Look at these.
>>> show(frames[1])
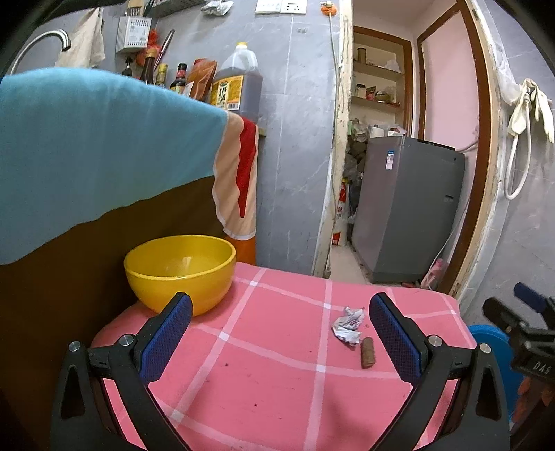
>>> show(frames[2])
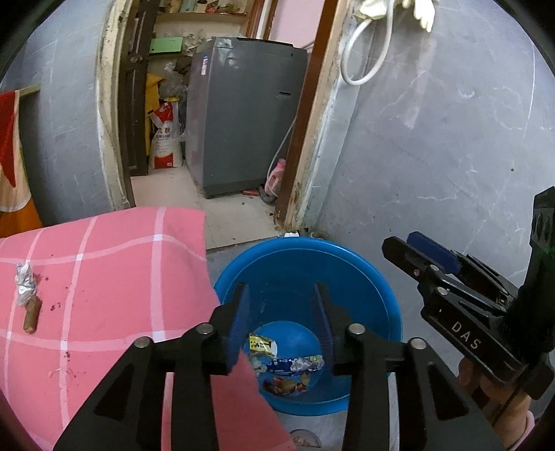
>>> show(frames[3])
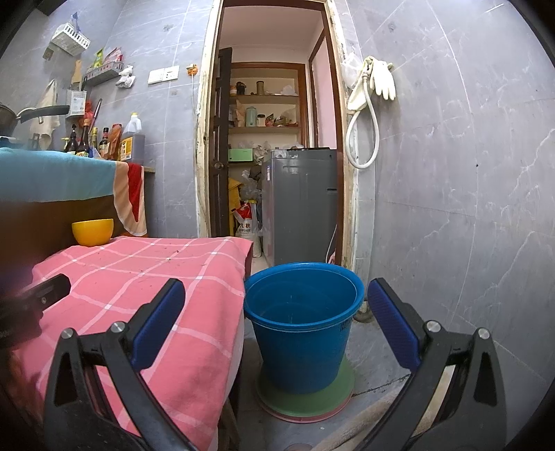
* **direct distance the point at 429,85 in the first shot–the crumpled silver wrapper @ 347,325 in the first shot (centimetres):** 194
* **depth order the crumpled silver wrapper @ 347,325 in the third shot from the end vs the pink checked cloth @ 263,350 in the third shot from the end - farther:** crumpled silver wrapper
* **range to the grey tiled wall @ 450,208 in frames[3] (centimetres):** 48
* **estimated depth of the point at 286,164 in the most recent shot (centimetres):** 127
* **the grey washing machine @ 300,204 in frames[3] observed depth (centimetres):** 132
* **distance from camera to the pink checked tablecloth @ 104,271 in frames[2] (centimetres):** 15
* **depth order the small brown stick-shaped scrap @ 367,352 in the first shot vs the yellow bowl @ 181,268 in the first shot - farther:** yellow bowl
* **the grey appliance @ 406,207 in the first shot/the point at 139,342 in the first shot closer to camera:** point at 139,342 in the first shot
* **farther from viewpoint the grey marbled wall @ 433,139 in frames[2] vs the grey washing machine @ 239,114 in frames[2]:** grey washing machine
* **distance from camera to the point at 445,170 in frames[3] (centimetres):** 49
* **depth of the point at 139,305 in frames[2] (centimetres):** 13
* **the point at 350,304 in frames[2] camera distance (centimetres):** 34
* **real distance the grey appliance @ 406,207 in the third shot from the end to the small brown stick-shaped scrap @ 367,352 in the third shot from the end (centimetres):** 98
